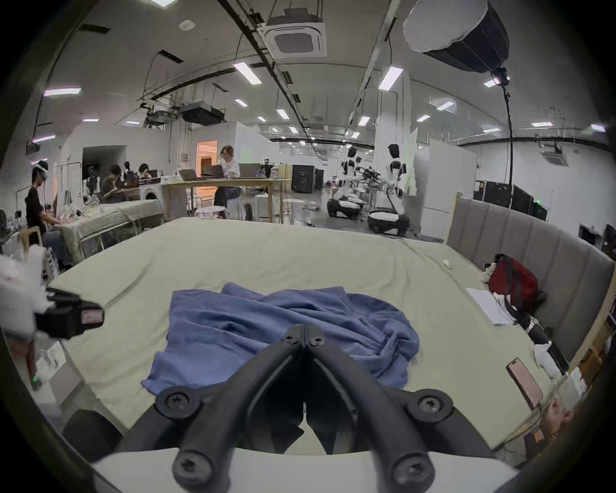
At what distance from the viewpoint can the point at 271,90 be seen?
5.561 meters

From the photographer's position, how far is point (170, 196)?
2086mm

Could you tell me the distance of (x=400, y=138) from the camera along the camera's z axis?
467.3 centimetres

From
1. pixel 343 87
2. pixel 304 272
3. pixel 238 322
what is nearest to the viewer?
pixel 238 322

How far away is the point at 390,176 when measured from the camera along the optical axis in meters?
2.608

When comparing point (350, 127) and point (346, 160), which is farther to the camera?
point (350, 127)

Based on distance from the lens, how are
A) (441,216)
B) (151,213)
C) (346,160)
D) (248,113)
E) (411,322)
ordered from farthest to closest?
(248,113) → (346,160) → (441,216) → (151,213) → (411,322)

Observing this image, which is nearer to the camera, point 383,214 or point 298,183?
point 383,214

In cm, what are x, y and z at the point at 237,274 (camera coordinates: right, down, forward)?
(-22.2, 8.7, 54.8)

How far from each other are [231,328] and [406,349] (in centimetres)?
34.4

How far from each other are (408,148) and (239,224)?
3.696 m

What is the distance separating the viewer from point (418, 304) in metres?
0.457

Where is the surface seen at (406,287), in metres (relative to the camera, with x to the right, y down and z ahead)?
(0.329, 0.135, 0.541)

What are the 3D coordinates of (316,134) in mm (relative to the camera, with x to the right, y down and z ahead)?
(410, -5366, 7675)

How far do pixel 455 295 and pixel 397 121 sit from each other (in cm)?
625.7

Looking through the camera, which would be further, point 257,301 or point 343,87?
point 343,87

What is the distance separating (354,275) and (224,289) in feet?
1.363

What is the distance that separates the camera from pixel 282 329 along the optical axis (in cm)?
33.7

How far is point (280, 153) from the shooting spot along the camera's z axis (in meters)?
8.261

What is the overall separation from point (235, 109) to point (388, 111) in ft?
21.526

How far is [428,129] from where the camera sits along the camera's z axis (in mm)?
5903

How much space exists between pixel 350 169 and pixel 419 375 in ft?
12.223

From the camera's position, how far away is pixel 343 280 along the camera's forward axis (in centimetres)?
56.8
